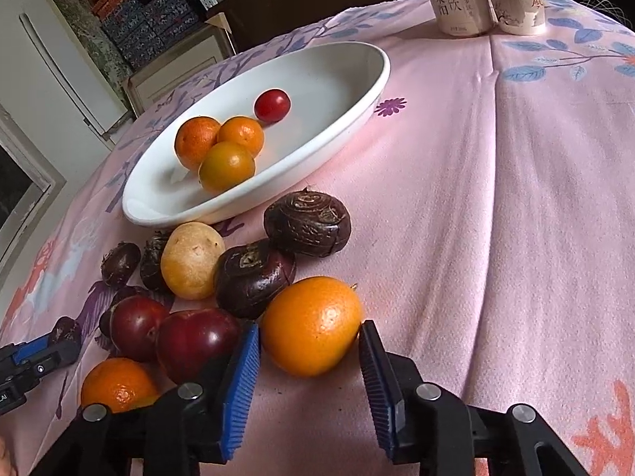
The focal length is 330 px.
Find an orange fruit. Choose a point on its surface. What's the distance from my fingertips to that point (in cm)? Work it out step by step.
Where the fingertips would meet: at (313, 337), depth ≈ 12.9 cm
Orange fruit: at (309, 325), depth ≈ 11.0 cm
Forward = object depth − fingertip depth = 11.0 − 12.9 = -1.9 cm
Right of the fingertips ≈ -0.1 cm
Down from the fingertips ≈ -1.0 cm
Straight-line distance = √(forward² + right² + down²) = √((-1.9)² + (-0.1)² + (-1.0)²) = 2.1 cm
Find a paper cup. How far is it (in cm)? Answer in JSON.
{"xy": [460, 21], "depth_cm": 24.9}
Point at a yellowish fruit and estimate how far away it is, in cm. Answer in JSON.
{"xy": [195, 246], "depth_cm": 16.5}
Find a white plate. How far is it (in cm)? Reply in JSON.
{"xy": [333, 85], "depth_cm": 27.9}
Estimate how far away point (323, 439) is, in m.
0.107
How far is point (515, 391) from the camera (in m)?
0.086
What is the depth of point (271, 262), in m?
0.153
